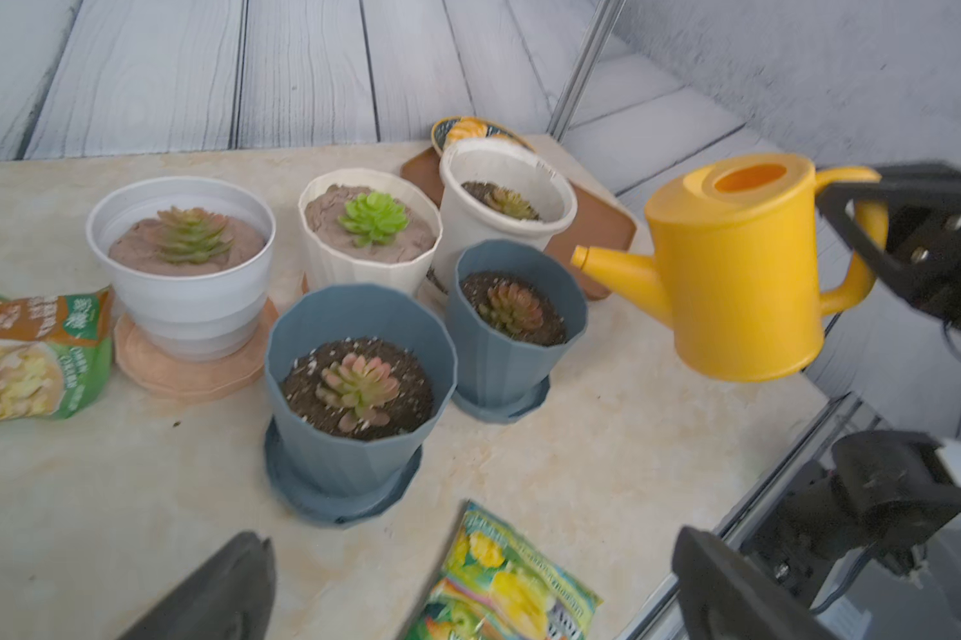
[INFO] end effector to the yellow watering can axial: 18.0 cm
[INFO] fingers to the spout forward along the approach axis: 22.2 cm
[INFO] L/R of the tall white pot at <194, 314> w.r.t. gripper: left
[INFO] lateral correction for the yellow watering can: right by 16.5 cm
[INFO] the soil at <409, 411> camera range: 34.6 cm
[INFO] left or right from the jaws to the spout: right
